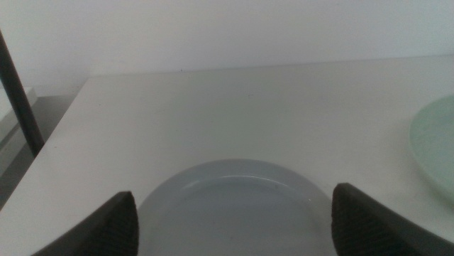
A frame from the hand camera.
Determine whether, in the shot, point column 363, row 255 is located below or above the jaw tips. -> below
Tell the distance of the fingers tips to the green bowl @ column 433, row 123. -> 41.4 centimetres
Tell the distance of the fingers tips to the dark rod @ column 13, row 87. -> 38.8 centimetres
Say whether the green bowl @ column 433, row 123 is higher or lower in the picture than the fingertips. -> higher
